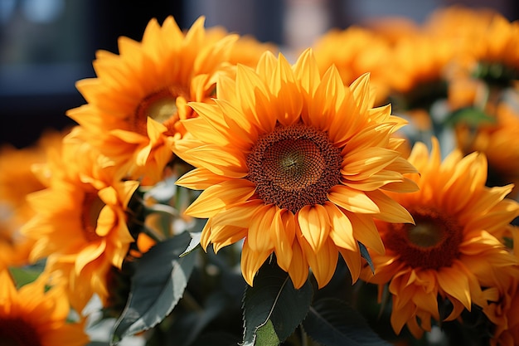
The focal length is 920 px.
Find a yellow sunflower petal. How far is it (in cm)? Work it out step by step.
Pixel: (220, 197)
Edge pixels: (186, 213), (252, 183)
Span in pixels = √((252 − 186)² + (213 − 183)²) = 72 px
True span ≈ 4.3 cm
Depth = focal length × true span ÷ span in pixels = 920 × 4.3 ÷ 72 = 54.9 cm
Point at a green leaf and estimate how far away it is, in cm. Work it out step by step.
Pixel: (468, 117)
Edge pixels: (446, 119), (493, 118)
Span in pixels = √((493 − 446)² + (119 − 118)²) = 47 px
True span ≈ 3.8 cm
Depth = focal length × true span ÷ span in pixels = 920 × 3.8 ÷ 47 = 74.4 cm
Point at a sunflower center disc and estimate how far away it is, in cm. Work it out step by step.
Pixel: (294, 167)
Edge pixels: (249, 171), (341, 161)
Span in pixels = √((341 − 249)² + (171 − 161)²) = 93 px
True span ≈ 5.8 cm
Depth = focal length × true span ÷ span in pixels = 920 × 5.8 ÷ 93 = 57.4 cm
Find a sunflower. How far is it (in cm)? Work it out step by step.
Pixel: (293, 167)
Edge pixels: (196, 102), (409, 221)
Span in pixels = √((409 − 196)² + (221 − 102)²) = 244 px
True span ≈ 14.6 cm
Depth = focal length × true span ÷ span in pixels = 920 × 14.6 ÷ 244 = 55.0 cm
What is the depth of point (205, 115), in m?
0.550
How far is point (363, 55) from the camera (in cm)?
84.4
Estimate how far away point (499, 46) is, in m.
0.775
